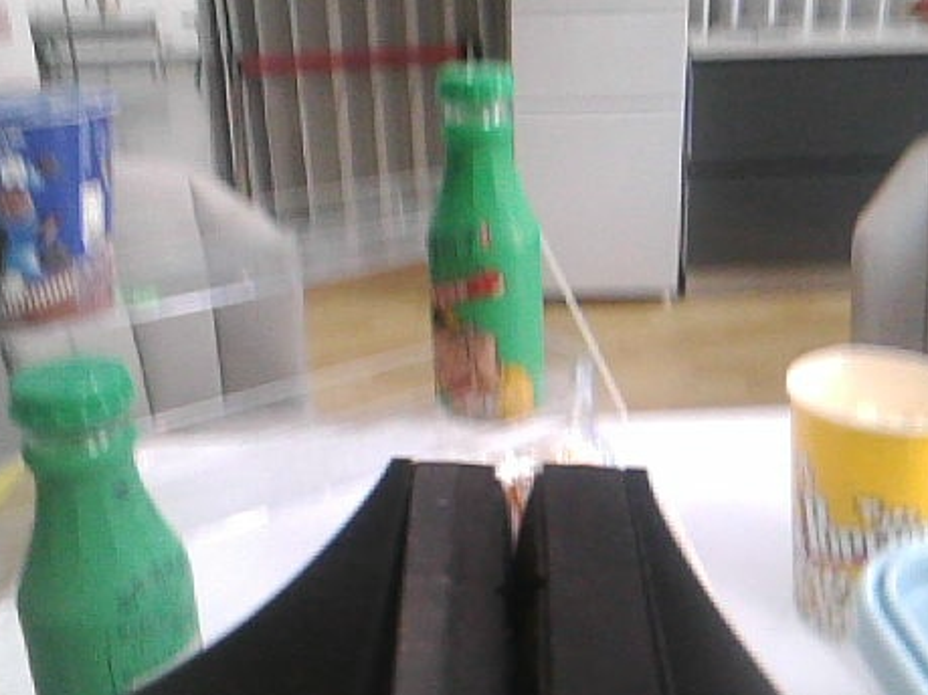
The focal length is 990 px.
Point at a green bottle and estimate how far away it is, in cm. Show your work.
Position in the image: (484, 237)
Opposite edges: (430, 242), (539, 237)
Size in pixels = √((539 − 430)² + (242 − 237)²) = 109 px
Physical size ≈ 5.9 cm
Depth = focal length × physical size ÷ size in pixels = 990 × 5.9 ÷ 109 = 53.6 cm
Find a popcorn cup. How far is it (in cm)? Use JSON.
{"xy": [870, 433], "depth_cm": 59.8}
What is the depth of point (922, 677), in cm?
37.8
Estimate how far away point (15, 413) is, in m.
0.358
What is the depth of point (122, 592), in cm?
37.8
